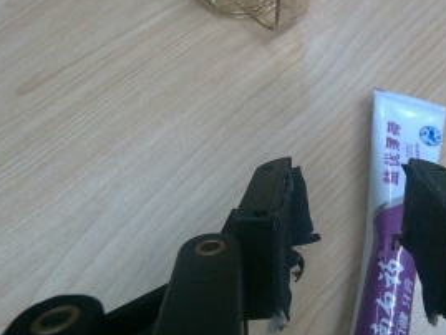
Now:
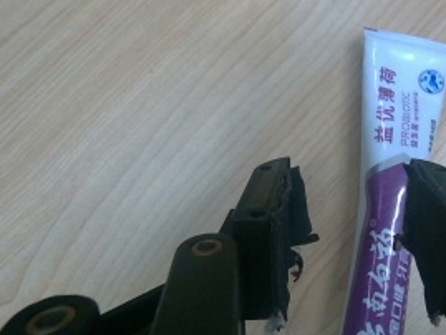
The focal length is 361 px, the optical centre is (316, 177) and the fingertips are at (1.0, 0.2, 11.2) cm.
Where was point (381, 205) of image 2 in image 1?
[389, 239]
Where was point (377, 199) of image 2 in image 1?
[384, 233]
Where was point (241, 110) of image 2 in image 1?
[261, 150]
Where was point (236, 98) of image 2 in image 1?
[257, 140]
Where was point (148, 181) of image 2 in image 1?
[170, 209]
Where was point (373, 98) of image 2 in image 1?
[382, 146]
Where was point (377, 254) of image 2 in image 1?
[384, 282]
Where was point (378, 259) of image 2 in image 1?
[385, 287]
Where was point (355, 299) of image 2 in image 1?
[363, 325]
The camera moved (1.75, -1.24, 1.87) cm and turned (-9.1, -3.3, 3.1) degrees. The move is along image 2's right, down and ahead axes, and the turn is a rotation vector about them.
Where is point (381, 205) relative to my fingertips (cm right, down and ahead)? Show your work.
Same point in image 1: (389, 239)
Lens distortion: small
Without the rotation = (389, 239) rotated by (9.1, 3.3, -3.1) degrees = (412, 177)
Shift in x = 412 - 381 = 31 px
Pixels from centre = 412 - 316 = 96 px
Depth = (focal length * move right - pixels from centre * move ahead) / shift = (361 * 1.75 - 96 * 1.87) / 31 = (631.75 - 179.52) / 31 = 452.23 / 31 = 14.6 cm
Right of the camera = (x - centre x) * depth / focal length = (381 - 316) * 14.6 / 361 = 2.6 cm
Down from the camera = (y - centre y) * depth / focal length = (205 - 177) * 14.6 / 361 = 1.1 cm
Offset = (right, down, depth) - fingertips = (2.6, 1.1, 14.6) - (1.0, 0.2, 11.2) = (1.6, 0.9, 3.4) cm
Would the fingertips close on that exact spot? no
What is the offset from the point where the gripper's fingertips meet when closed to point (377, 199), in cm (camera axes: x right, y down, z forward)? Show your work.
Same point in image 1: (384, 233)
Lens distortion: small
Without the rotation = (384, 233) rotated by (9.1, 3.3, -3.1) degrees = (406, 171)
Shift in x = 406 - 377 = 29 px
Pixels from centre = 406 - 316 = 90 px
Depth = (focal length * move right - pixels from centre * move ahead) / shift = (361 * 1.75 - 90 * 1.87) / 29 = (631.75 - 168.3) / 29 = 463.45 / 29 = 16.0 cm
Right of the camera = (x - centre x) * depth / focal length = (377 - 316) * 16.0 / 361 = 2.7 cm
Down from the camera = (y - centre y) * depth / focal length = (199 - 177) * 16.0 / 361 = 1.0 cm
Offset = (right, down, depth) - fingertips = (2.7, 1.0, 16.0) - (1.0, 0.2, 11.2) = (1.7, 0.8, 4.8) cm
Would the fingertips close on that exact spot? no
